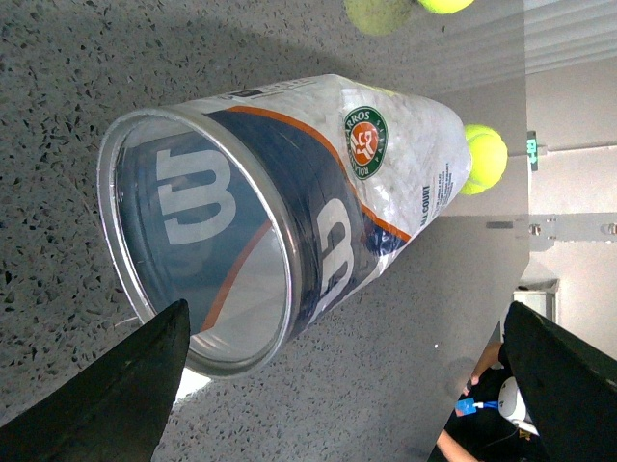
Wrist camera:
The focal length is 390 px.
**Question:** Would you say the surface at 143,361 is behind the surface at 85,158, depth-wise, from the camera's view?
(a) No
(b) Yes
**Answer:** a

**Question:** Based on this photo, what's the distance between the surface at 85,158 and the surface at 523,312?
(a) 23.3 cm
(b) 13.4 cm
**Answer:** b

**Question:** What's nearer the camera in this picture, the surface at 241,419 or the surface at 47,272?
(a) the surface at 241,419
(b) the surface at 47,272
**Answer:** b

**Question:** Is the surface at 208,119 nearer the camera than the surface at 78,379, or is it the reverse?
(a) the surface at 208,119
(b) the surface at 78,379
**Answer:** b

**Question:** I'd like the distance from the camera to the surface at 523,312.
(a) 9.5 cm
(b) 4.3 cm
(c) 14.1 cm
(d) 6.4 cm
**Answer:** a

